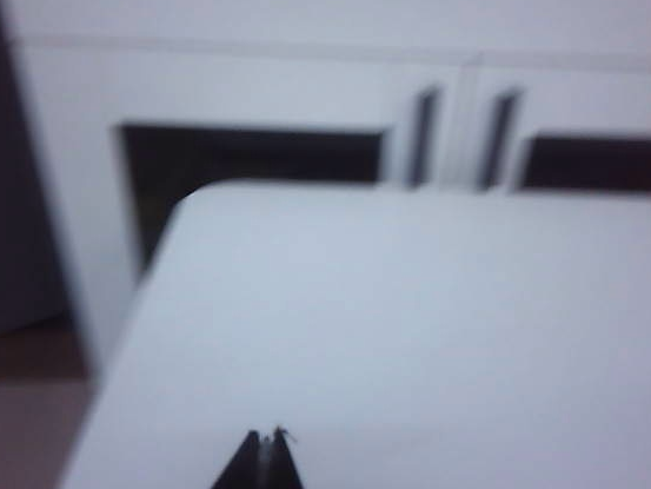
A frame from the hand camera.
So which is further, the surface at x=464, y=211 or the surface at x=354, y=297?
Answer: the surface at x=464, y=211
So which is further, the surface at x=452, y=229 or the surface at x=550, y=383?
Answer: the surface at x=452, y=229
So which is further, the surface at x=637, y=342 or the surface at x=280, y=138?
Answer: the surface at x=280, y=138
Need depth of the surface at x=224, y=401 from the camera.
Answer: 10.5 in
